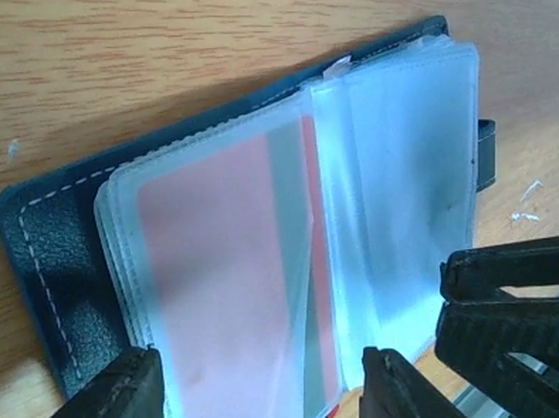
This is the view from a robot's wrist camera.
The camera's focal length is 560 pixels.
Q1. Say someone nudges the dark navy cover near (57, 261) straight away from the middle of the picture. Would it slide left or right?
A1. left

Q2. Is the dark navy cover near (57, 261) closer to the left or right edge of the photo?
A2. left

